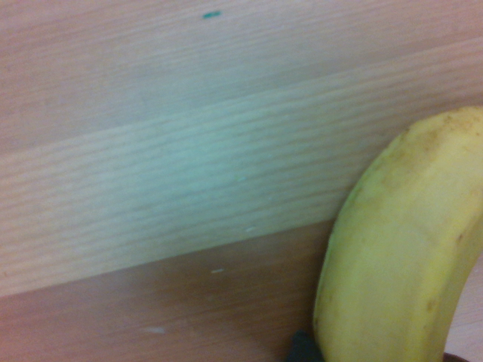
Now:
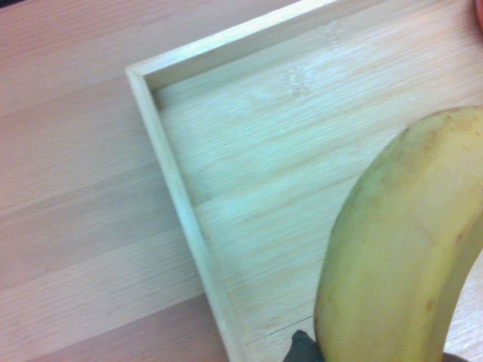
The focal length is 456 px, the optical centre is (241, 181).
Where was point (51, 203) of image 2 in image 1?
out of view
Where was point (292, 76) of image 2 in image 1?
out of view
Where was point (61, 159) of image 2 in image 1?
out of view
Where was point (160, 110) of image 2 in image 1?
out of view
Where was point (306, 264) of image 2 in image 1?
out of view
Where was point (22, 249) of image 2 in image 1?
out of view
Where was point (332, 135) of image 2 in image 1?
out of view
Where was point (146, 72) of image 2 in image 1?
out of view
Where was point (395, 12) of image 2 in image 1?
out of view
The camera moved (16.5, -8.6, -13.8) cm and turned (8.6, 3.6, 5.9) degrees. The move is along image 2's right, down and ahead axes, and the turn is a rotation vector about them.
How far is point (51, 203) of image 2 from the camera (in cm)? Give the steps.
Match in image 1: out of view, so can't triangulate
Depth by eye ≈ 27.5 cm
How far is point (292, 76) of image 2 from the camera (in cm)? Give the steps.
Match in image 1: out of view, so can't triangulate
Depth by eye ≈ 28.8 cm
